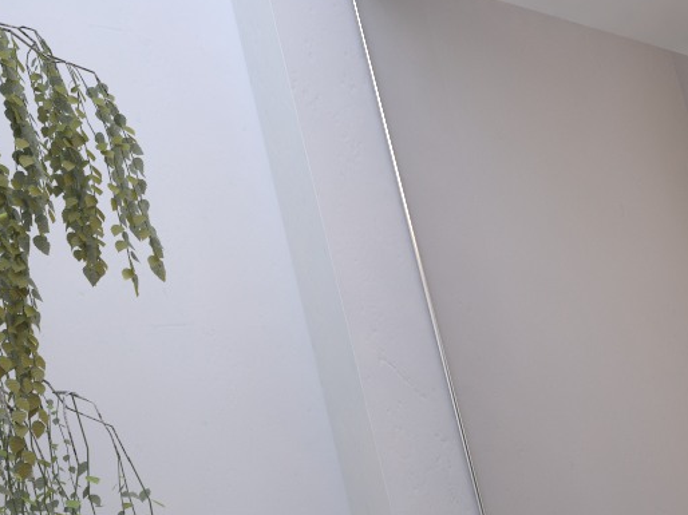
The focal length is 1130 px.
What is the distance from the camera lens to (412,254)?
3583mm

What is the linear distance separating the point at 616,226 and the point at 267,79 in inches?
50.4

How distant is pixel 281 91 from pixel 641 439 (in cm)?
155

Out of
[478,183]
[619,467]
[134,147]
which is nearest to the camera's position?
[134,147]

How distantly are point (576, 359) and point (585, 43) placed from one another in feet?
2.70

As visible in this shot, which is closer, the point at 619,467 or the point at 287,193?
the point at 619,467

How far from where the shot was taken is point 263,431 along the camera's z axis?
129 inches

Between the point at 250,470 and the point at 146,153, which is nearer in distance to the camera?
the point at 250,470

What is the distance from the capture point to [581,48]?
302 centimetres

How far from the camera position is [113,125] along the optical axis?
6.98 feet

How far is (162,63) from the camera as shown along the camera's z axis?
366cm

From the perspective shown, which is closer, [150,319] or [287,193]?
[150,319]

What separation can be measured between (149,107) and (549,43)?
114cm

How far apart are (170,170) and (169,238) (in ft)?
0.70

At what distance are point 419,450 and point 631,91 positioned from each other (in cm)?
116

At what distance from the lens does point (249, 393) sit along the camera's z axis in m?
3.32

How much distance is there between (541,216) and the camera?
312cm

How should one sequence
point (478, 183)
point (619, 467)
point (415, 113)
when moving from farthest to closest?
point (415, 113) → point (478, 183) → point (619, 467)

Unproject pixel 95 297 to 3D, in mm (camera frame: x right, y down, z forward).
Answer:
(-594, 115, 3231)

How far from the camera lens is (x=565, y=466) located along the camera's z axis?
3003mm

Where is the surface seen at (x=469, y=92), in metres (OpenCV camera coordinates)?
(0.34, -0.47, 3.40)

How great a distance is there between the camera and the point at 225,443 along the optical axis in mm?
3219

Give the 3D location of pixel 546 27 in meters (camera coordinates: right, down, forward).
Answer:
(0.51, -0.62, 3.14)
